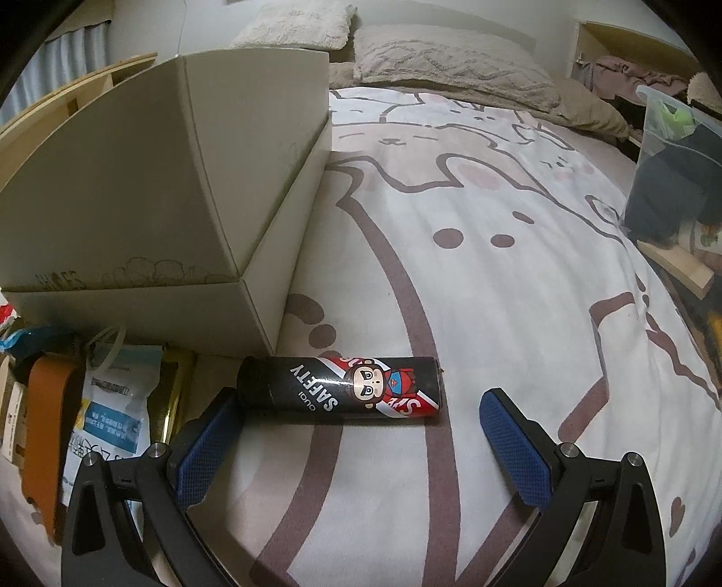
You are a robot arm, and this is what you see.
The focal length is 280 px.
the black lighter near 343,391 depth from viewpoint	9.8 cm
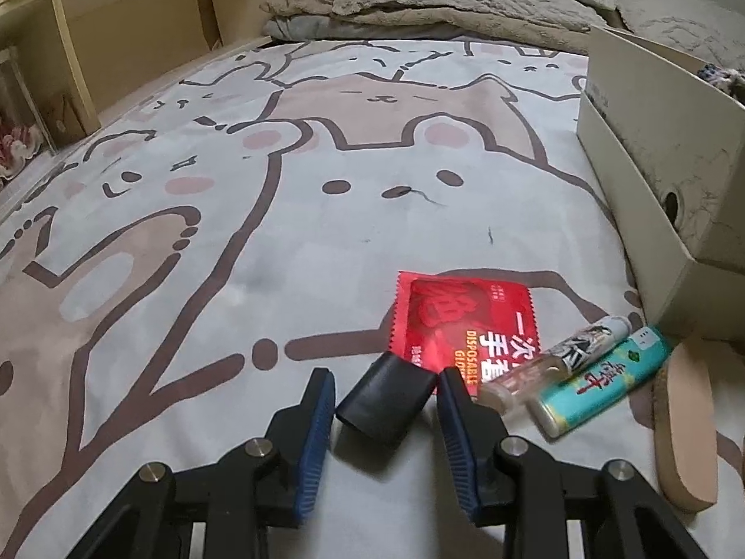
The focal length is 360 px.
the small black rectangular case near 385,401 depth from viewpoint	10.8 cm
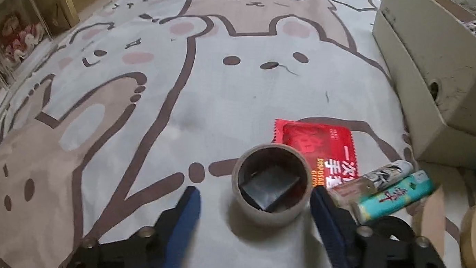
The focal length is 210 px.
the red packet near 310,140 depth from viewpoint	15.5 cm
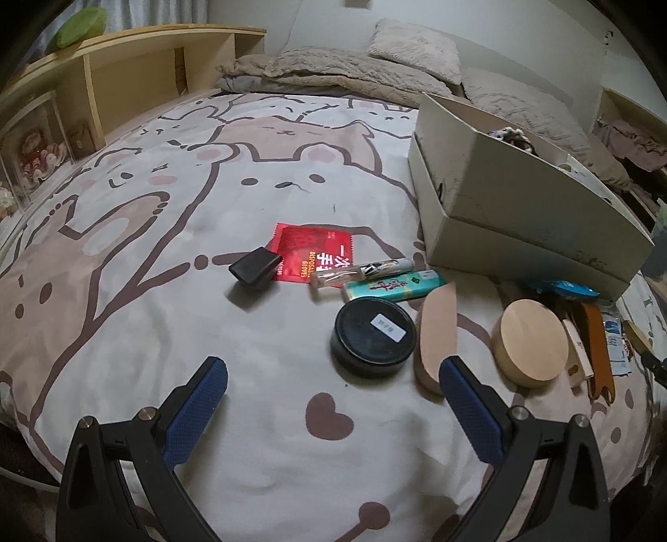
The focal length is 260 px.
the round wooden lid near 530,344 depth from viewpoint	13.2 cm
